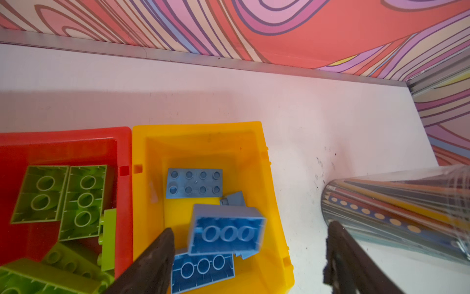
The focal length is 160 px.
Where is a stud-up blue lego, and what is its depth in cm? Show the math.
Position in the image: (190, 183)
Endpoints: (167, 183), (222, 183)
Apparent size = 222 - 167 = 55 px
True size ≈ 6.2 cm
Depth = focal length * true size / apparent size = 160 * 6.2 / 55 = 18.0 cm
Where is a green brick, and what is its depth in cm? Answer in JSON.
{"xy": [90, 180], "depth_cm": 16.9}
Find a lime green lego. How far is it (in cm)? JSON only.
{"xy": [51, 282], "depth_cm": 12.8}
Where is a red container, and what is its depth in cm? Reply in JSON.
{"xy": [98, 146], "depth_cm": 14.1}
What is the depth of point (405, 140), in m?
0.34
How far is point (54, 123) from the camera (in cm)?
19.3
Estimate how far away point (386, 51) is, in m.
0.33
